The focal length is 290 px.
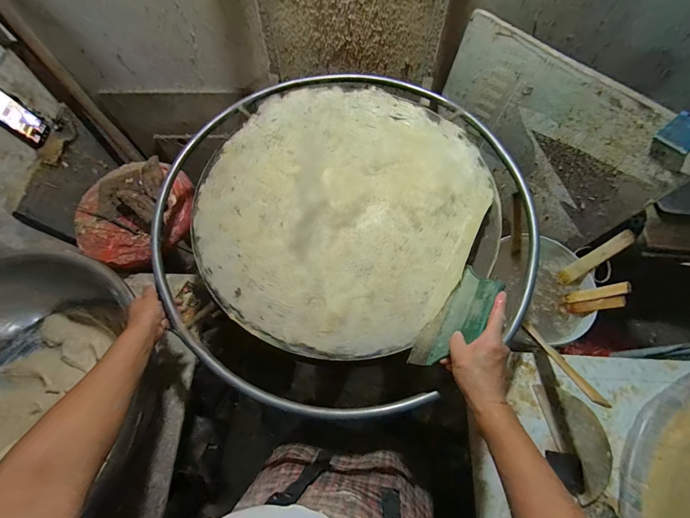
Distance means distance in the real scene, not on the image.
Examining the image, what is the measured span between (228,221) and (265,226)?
80mm

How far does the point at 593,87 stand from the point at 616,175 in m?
0.215

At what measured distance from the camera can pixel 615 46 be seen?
0.851m

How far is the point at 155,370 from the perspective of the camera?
684mm

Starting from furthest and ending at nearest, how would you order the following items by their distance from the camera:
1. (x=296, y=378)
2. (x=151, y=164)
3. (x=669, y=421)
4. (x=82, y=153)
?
(x=296, y=378), (x=82, y=153), (x=151, y=164), (x=669, y=421)

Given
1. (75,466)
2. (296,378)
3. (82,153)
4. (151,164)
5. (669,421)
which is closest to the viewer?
(75,466)

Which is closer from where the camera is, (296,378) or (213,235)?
(213,235)

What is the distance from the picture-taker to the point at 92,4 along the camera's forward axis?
0.778 meters

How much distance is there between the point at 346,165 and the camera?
651 millimetres

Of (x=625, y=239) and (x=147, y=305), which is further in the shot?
(x=625, y=239)

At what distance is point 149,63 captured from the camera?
92.1 centimetres

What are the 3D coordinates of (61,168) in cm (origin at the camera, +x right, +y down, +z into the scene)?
(-87.3, -27.8, 89.4)

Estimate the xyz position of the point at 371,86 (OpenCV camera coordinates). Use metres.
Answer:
(0.066, -0.422, 0.711)

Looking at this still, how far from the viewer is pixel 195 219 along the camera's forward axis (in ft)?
2.005

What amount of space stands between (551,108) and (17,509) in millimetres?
1097

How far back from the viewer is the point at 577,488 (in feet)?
1.857

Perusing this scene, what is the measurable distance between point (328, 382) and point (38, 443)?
1.002 metres

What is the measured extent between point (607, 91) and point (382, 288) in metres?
0.656

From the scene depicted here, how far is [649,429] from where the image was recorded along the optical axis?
57.9 centimetres

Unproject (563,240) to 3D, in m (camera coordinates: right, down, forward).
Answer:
(0.655, -0.057, 0.871)

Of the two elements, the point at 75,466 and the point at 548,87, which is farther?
the point at 548,87

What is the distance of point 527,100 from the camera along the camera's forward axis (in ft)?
2.445

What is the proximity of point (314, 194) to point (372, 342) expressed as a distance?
32.6 centimetres
